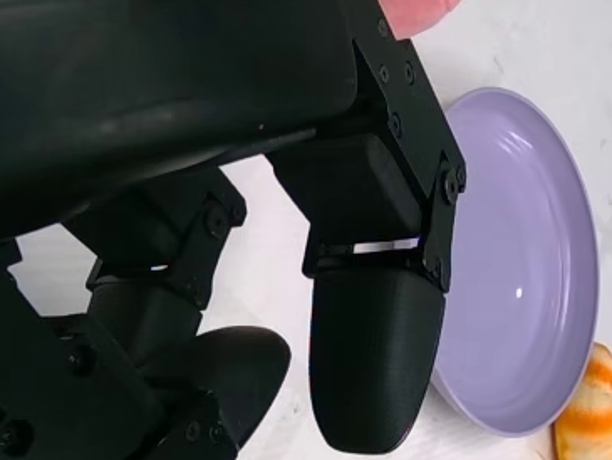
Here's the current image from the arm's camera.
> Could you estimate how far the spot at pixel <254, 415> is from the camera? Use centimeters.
12 centimeters
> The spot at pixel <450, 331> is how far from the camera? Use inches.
14 inches
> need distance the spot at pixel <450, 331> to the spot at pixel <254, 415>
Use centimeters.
27 centimeters
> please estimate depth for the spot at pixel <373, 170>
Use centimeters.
12 centimeters
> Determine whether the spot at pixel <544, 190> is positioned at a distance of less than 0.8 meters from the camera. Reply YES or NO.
YES
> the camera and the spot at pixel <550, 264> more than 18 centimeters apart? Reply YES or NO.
YES
